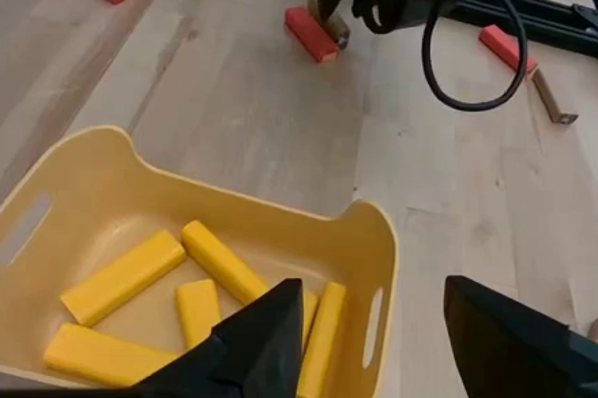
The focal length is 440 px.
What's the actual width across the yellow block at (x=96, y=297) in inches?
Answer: 0.9
